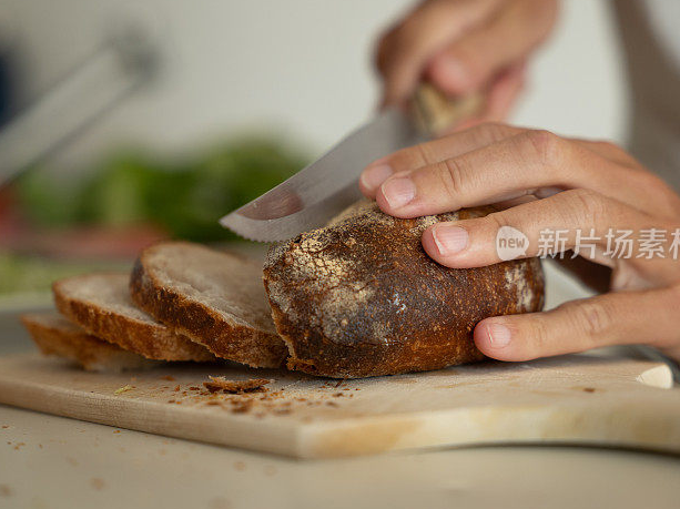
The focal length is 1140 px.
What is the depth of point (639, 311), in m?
0.597
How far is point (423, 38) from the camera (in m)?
0.908
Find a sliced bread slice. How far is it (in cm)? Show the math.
Pixel: (120, 317)
Edge pixels: (56, 282), (213, 359)
Size in pixels = √((213 − 56)² + (359 − 282)²) = 175 px
Real size ≈ 9.4 cm
Depth = focal length × real size ÷ size in pixels = 1140 × 9.4 ÷ 175 = 61.2 cm
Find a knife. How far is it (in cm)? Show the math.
Pixel: (345, 168)
Edge pixels: (239, 234), (478, 94)
Size in pixels = √((478 − 239)² + (234 − 94)²) = 277 px
Real size ≈ 15.8 cm
Depth = focal length × real size ÷ size in pixels = 1140 × 15.8 ÷ 277 = 65.0 cm
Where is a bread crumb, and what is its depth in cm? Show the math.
Pixel: (235, 385)
Edge pixels: (203, 384), (270, 382)
Size in pixels = √((270 − 203)² + (384 − 382)²) = 67 px
Real size ≈ 3.2 cm
Depth = focal length × real size ÷ size in pixels = 1140 × 3.2 ÷ 67 = 54.4 cm
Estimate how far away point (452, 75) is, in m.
0.905
